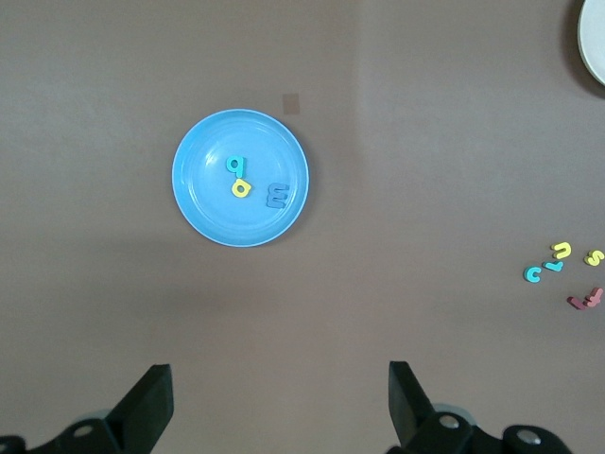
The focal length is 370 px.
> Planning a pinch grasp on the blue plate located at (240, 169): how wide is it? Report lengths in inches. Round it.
about 8in
